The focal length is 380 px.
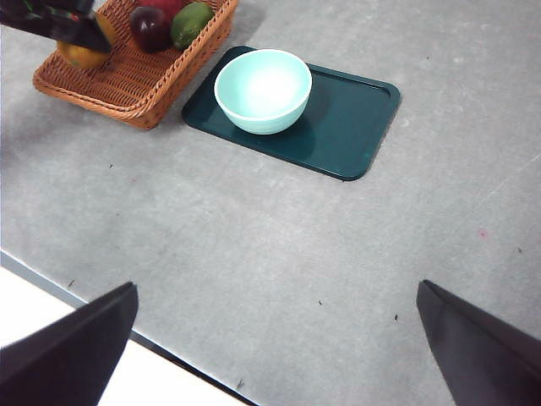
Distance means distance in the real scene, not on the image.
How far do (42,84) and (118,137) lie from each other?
4.50 inches

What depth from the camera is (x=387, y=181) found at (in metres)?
0.450

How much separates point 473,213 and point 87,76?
1.824ft

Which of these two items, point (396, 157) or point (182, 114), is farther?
point (182, 114)

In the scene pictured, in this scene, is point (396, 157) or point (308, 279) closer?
point (308, 279)

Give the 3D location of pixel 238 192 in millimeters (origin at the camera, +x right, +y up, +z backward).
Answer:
(-47, 11, -463)

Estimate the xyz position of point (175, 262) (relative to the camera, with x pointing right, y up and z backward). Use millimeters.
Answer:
(-113, -68, -424)

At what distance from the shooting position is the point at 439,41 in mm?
560

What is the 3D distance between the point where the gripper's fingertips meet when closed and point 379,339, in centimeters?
27.8

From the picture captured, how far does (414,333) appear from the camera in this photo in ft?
1.192

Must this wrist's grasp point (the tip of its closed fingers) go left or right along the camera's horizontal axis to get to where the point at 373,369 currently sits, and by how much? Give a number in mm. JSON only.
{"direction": "right", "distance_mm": 87}

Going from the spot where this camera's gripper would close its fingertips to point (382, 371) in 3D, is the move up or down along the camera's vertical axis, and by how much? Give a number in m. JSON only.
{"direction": "down", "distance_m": 0.126}

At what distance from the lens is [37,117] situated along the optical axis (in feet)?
1.834

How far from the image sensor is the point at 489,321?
93 millimetres

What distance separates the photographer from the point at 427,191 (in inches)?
17.26

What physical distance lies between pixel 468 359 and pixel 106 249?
42.4 centimetres

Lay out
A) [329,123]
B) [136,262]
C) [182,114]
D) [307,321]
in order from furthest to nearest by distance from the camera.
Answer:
[182,114], [329,123], [136,262], [307,321]

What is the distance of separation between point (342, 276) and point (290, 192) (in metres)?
0.119

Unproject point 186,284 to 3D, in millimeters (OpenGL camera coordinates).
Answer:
(-98, -89, -410)

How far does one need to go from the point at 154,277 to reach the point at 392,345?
25.5 cm

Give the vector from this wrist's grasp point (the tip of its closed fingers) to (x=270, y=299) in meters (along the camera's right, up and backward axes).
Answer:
(-0.008, -0.071, -0.271)

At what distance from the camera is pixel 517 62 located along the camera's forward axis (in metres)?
0.524

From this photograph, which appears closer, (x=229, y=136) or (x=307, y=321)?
(x=307, y=321)

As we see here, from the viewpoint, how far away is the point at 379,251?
40.8 centimetres

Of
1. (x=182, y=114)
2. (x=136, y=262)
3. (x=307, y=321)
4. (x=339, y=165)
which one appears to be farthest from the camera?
(x=182, y=114)

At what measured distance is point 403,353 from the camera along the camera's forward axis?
356mm

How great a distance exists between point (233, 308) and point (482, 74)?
0.446m
